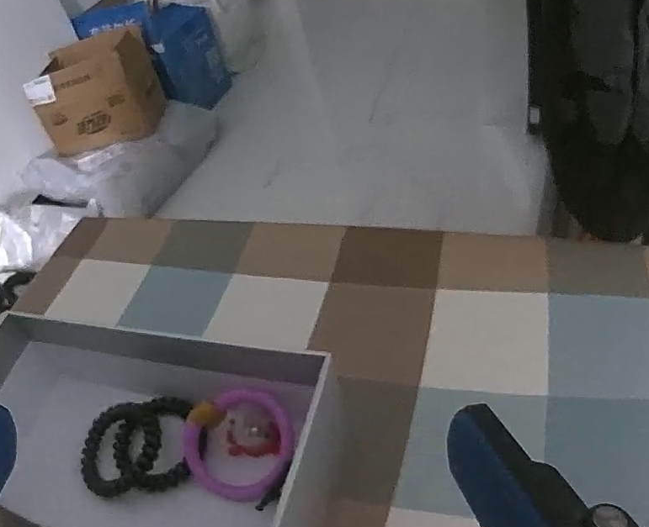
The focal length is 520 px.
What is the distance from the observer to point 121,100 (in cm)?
103.0

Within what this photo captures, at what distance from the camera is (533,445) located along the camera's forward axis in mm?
211

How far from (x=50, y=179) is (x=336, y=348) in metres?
1.051

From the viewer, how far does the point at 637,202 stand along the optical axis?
39.2 cm

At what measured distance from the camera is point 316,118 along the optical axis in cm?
125.6

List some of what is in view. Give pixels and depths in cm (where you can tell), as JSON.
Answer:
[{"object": "grey open box", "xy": [297, 513], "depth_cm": 16.7}, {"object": "pink ring bracelet", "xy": [240, 446]}, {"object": "black backpack", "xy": [634, 9], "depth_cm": 29.3}, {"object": "checkered table", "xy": [516, 345], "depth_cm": 25.0}]

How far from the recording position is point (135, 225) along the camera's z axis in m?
0.378

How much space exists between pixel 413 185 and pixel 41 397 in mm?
854

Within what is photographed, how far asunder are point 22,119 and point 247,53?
2.498 ft

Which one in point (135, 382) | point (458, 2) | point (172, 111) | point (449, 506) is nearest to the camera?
point (449, 506)

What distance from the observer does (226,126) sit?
1313 mm

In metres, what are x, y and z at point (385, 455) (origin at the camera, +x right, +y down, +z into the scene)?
(0.030, 0.086, 0.224)

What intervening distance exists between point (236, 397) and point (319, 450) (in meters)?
0.054

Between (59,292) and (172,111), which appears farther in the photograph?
(172,111)

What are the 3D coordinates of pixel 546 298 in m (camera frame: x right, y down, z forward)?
(0.122, 0.019, 0.265)

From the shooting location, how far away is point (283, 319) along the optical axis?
0.292 meters

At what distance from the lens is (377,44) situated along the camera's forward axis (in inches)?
59.44

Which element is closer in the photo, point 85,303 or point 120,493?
point 120,493
